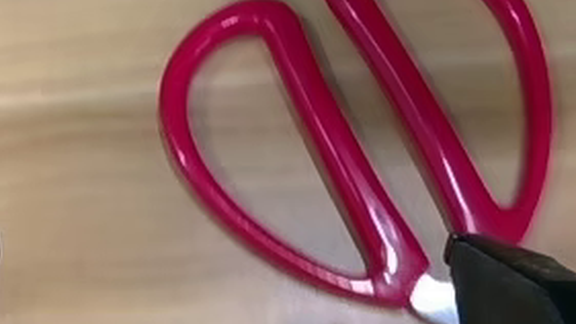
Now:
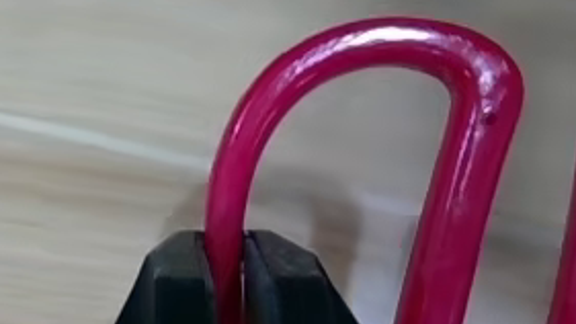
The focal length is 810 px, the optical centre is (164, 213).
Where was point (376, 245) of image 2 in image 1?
[208, 117]
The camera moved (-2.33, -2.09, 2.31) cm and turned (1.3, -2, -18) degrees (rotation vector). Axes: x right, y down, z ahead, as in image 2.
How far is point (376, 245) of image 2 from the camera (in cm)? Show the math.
Same point in image 1: (208, 117)
Lens distortion: small
Corrected for the turn = (208, 117) rotated by (-1.3, 2, 18) degrees = (261, 158)
Disparity in x = 261 - 376 = -115 px
Pixels from centre = 261 - 164 = 97 px
Depth = (focal length × move right - pixels from centre × move ahead) / disparity = (810 × (-2.33) - 97 × 2.31) / (-115) = (-1887.3 - 224.07) / (-115) = -2111.37 / (-115) = 18.4 cm
